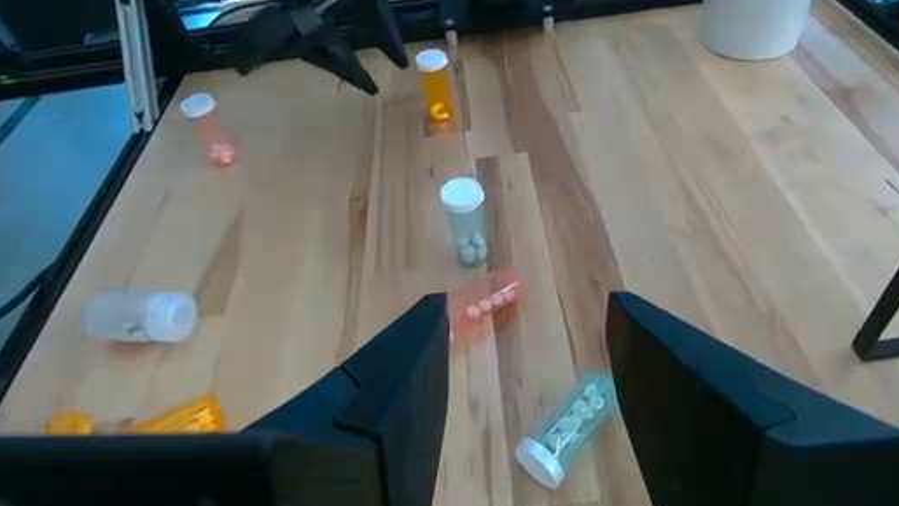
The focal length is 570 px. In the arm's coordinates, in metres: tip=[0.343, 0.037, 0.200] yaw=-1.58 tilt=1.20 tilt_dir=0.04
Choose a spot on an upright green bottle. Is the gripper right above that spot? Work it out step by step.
Upright green bottle: at (462, 224)
Where the gripper would land: below the picture
Gap right in the picture: about -0.043 m
Gap up in the picture: about 0.202 m
Picture right, in the arm's axes = (cos(yaw), sin(yaw)) = (cos(-1.58), sin(-1.58)) = (-0.009, -1.000)
Picture up, in the arm's axes = (-sin(yaw), cos(yaw)) = (1.000, -0.009)
Move = gap right * picture right + gap up * picture up = -0.043 * (-0.009, -1.000) + 0.202 * (1.000, -0.009) = (0.202, 0.041) m
New position = tip + move = (0.343, 0.037) + (0.202, 0.041) = (0.545, 0.078) m
Length of the move = sqrt(0.202^2 + 0.041^2) = 0.206 m
Lined up (within 0.02 m)? 0.206 >= 0.02, so no
